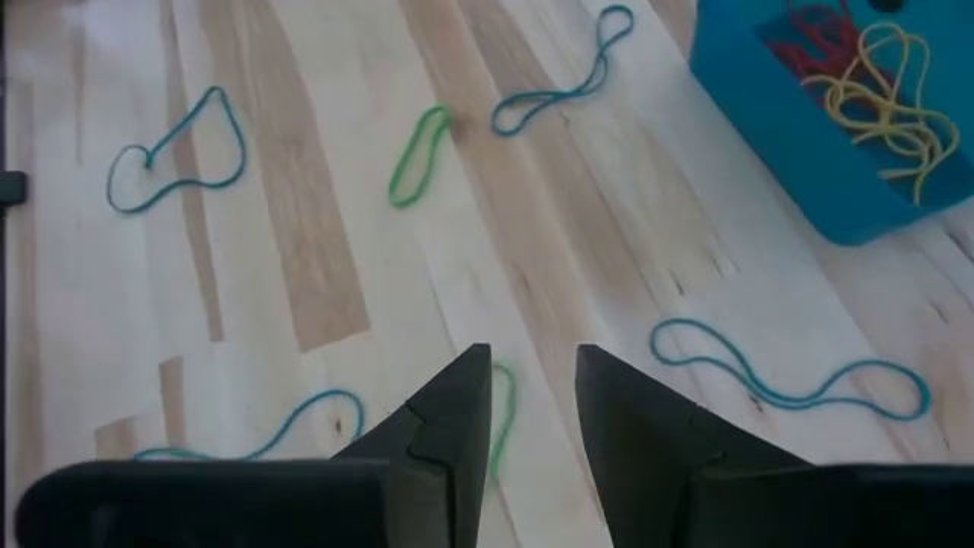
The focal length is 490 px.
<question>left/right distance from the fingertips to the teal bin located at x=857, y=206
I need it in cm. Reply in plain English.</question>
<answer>Seen from the wrist camera, the teal bin located at x=857, y=206 is offset from the fingertips by 18.4 cm to the right.</answer>
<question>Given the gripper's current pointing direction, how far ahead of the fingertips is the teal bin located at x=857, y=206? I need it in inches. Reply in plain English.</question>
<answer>Depth-wise, along the approach, the teal bin located at x=857, y=206 lies in front of the fingers by 6.2 in.</answer>
